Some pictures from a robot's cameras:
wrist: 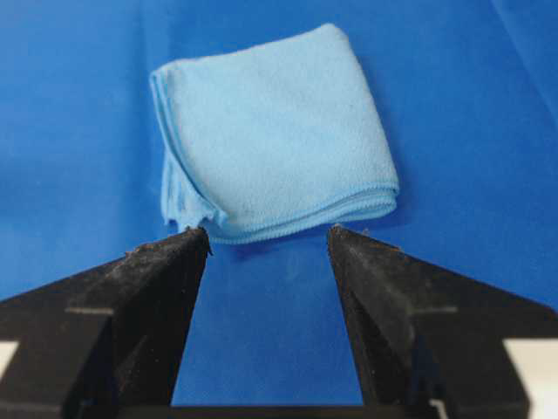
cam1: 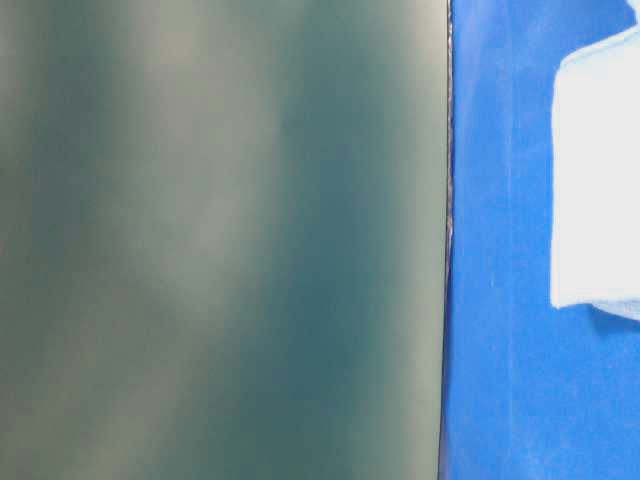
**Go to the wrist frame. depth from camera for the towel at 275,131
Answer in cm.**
I'd say 37.8 centimetres.

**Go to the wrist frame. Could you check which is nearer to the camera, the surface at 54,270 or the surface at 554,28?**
The surface at 54,270 is closer to the camera.

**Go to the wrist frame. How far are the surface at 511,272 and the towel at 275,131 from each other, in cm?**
Looks like 17.1 centimetres.

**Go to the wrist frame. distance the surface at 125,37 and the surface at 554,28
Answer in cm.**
Straight line: 33.6 centimetres.

